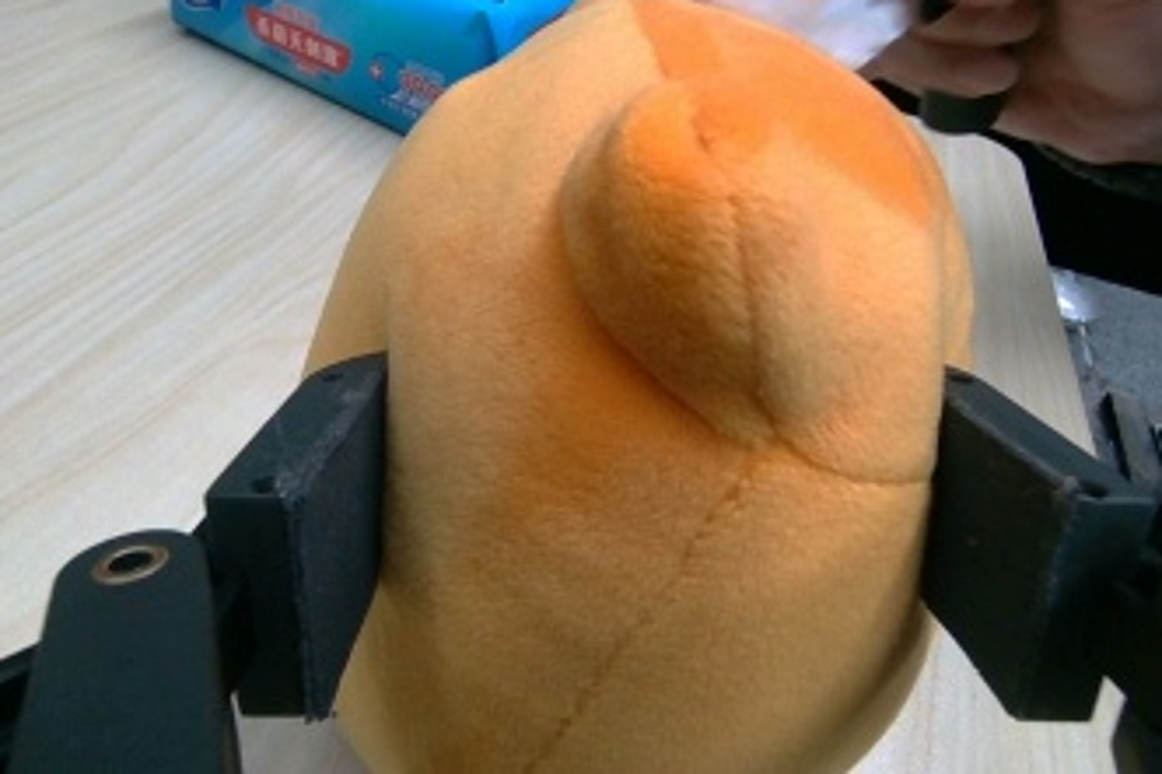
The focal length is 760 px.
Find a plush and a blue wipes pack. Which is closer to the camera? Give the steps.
Plush: pixel (652, 278), depth ≈ 6.6 cm
Blue wipes pack: pixel (372, 12), depth ≈ 29.7 cm
Compare the depths: 6.6 < 29.7
Closer to the camera: plush
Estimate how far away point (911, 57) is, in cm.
22.0
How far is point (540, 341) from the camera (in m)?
0.073
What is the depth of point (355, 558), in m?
0.077
